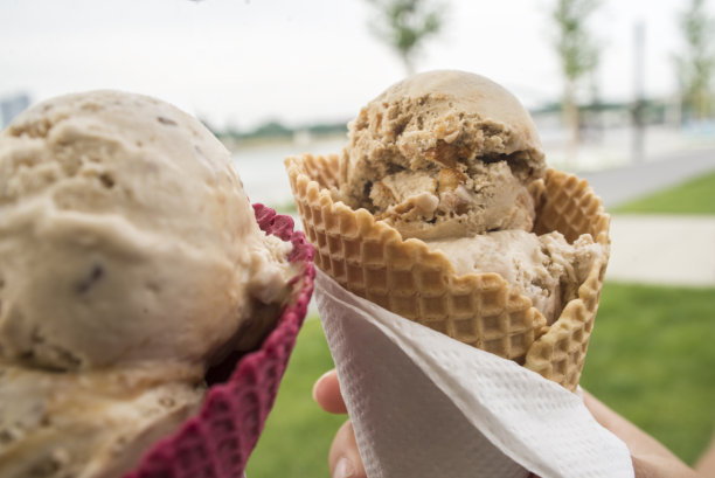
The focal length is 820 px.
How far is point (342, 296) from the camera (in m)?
0.22
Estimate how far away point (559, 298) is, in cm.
22.7
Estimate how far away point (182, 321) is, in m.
0.17
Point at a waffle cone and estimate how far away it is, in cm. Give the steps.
Pixel: (437, 278)
Edges: (304, 222), (594, 316)
Size in pixels = sqrt((594 - 304)**2 + (316 - 222)**2) = 305 px
Real size ~ 7.8 cm
Distance = focal length * real size / size in pixels = 820 * 7.8 / 305 = 21.0 cm
